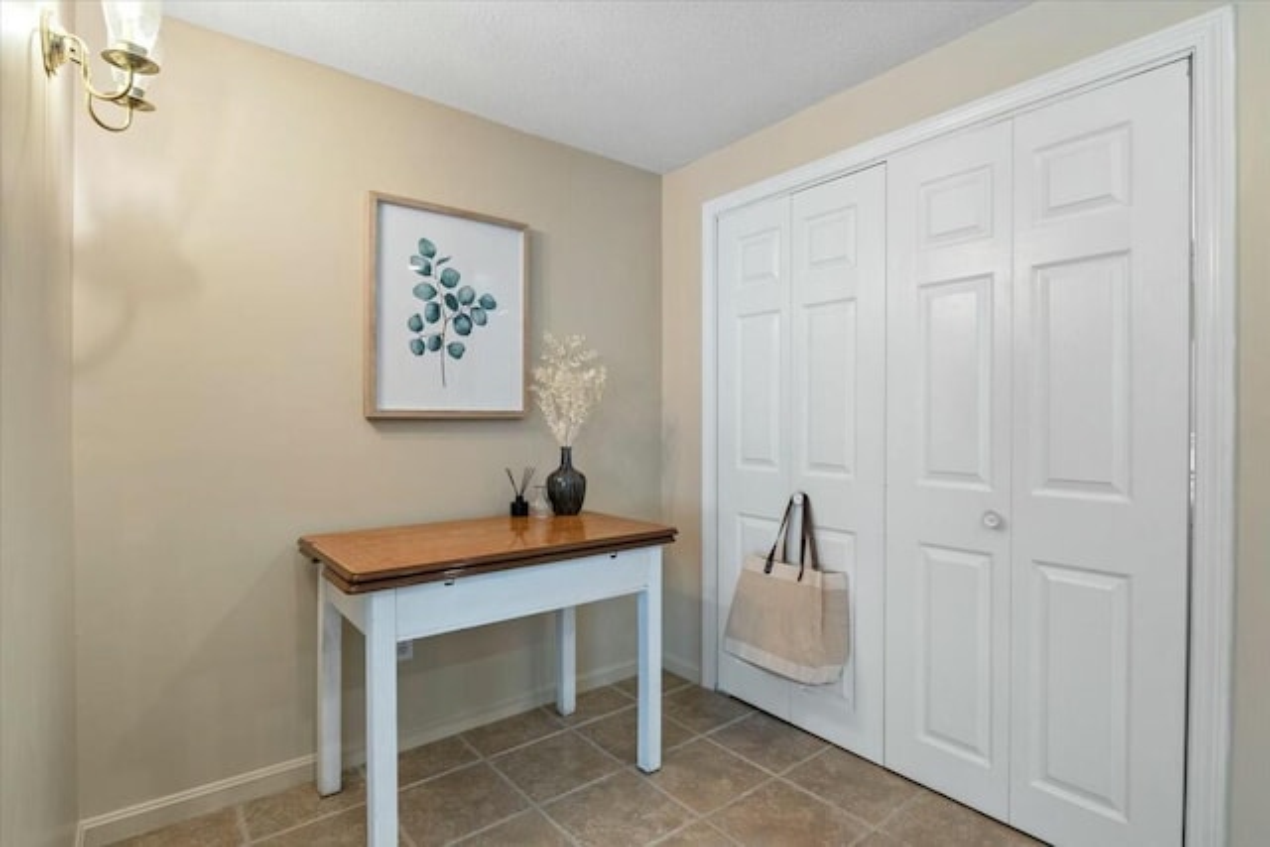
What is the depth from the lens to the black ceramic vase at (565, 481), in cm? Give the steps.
Opposite edges: (565, 446), (565, 516)
Actual span across the view ≈ 26.5 cm
Span in the image = 516 - 446 = 70 px
Focal length ≈ 630 px
Distance from the camera = focal length · actual span / span in the image = 630 · 26.5 / 70 = 238.5 cm
